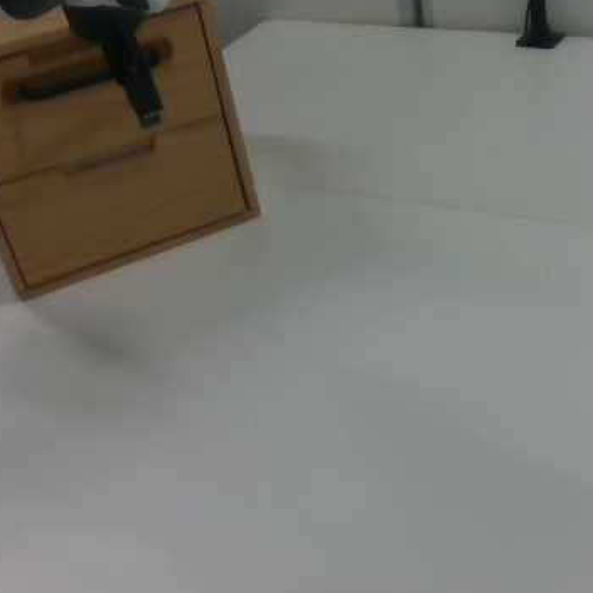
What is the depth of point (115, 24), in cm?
96.7
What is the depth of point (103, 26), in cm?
96.4
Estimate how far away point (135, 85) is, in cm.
99.6
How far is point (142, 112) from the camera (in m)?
1.023
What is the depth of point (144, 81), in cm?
100.2
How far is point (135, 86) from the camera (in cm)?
100.3
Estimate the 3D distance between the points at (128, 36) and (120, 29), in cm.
1.4
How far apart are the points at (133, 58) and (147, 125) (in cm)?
8.4
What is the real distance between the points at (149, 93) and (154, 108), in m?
0.021
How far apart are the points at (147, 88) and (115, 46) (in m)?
0.049
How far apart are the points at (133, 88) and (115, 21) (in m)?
0.067
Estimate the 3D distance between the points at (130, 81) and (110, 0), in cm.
9.0
